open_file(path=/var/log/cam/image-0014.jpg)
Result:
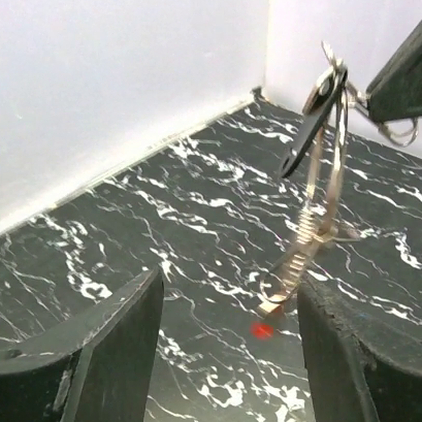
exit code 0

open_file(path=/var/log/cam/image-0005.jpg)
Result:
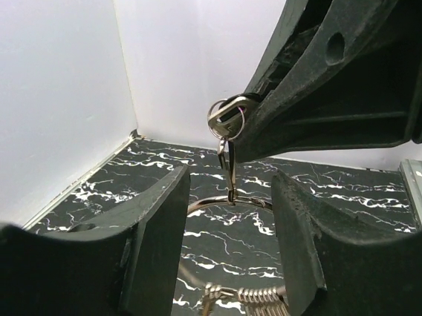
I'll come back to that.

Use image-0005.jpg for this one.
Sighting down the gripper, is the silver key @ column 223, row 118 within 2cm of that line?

no

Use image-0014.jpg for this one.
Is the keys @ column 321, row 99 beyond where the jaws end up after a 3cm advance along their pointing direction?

yes

